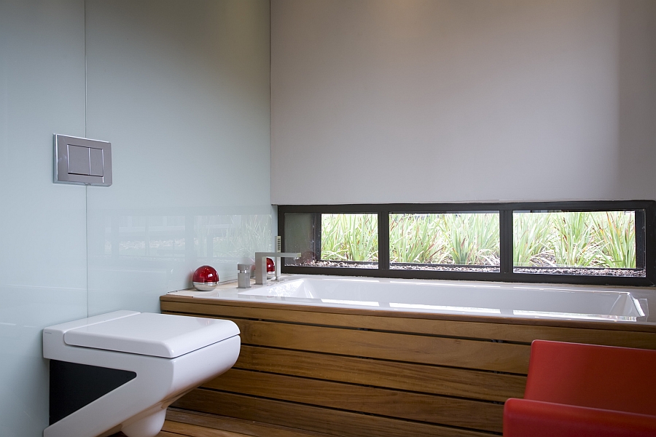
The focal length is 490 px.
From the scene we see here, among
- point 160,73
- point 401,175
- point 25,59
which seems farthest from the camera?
point 401,175

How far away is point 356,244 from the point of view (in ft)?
11.0

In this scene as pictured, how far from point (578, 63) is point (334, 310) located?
195 cm

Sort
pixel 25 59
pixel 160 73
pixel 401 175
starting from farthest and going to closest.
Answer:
pixel 401 175 > pixel 160 73 > pixel 25 59

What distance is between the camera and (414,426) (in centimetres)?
202

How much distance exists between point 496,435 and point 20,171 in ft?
6.76

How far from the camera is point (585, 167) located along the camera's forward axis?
2730 mm

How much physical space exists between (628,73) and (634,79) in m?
0.04

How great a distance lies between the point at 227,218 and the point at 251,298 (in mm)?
813

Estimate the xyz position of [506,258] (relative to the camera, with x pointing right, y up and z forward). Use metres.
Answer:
(1.07, -0.24, 2.96)

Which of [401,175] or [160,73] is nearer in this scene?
[160,73]

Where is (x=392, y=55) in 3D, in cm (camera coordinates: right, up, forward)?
(41, 105, 316)

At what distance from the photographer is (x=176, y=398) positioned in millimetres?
1792

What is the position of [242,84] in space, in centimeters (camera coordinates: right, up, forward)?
(-56, 87, 320)

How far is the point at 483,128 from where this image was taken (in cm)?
293

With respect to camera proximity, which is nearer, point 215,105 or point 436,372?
point 436,372

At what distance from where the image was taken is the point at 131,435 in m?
1.90

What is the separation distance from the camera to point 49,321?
1931 millimetres

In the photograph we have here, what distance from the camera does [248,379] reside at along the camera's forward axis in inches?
92.7

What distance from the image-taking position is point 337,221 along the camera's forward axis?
3.43m

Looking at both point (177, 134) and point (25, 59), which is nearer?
point (25, 59)

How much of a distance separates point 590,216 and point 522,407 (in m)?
2.06

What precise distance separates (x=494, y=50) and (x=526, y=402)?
7.68 ft
